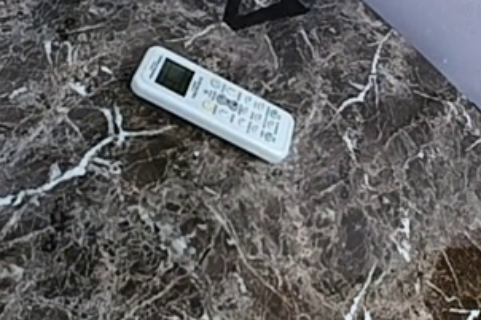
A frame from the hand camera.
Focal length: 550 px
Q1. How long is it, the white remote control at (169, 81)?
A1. 0.132 m

